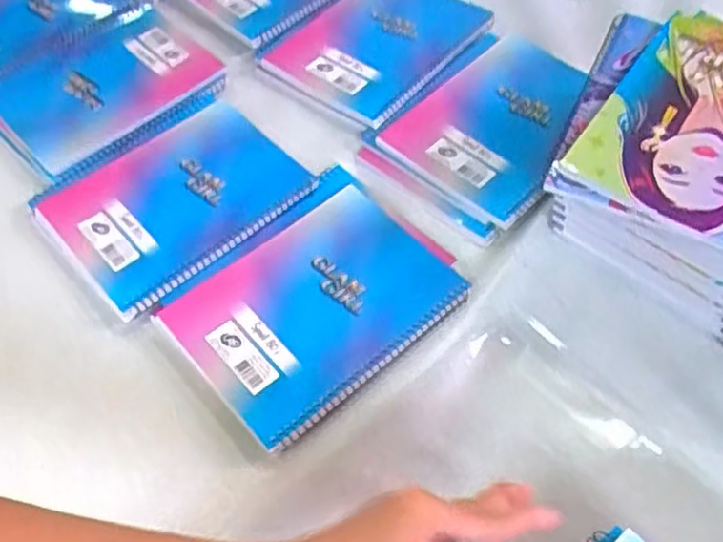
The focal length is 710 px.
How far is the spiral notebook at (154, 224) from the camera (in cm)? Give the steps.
Endpoints: (72, 266), (260, 130)
Physical span ≈ 20.3 cm
Span in pixels = √((260 − 72)² + (266 − 130)²) = 232 px
Depth = focal length × physical span / span in pixels = 710 × 20.3 / 232 = 62.1 cm
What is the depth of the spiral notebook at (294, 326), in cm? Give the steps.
Endpoints: (214, 390), (407, 229)
Physical span ≈ 19.9 cm
Span in pixels = √((407 − 214)² + (390 − 229)²) = 251 px
Depth = focal length × physical span / span in pixels = 710 × 19.9 / 251 = 56.3 cm
